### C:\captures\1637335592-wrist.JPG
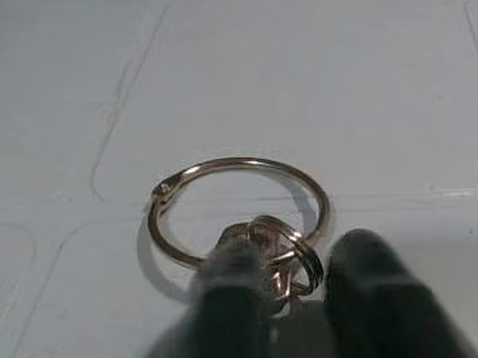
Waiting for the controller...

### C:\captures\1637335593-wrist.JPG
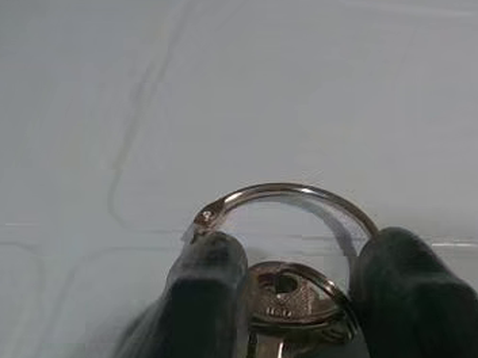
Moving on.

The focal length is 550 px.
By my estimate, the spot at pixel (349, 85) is 16.2 cm from the camera.
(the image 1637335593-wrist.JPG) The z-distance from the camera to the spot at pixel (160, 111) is 14.5 cm.
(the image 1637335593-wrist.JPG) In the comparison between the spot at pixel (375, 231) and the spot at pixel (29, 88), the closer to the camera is the spot at pixel (375, 231).
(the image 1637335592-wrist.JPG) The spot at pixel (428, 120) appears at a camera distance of 15.3 cm.
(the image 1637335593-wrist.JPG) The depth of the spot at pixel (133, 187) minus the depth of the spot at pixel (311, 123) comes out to -2.2 cm.
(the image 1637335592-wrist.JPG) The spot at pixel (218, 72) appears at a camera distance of 17.0 cm.
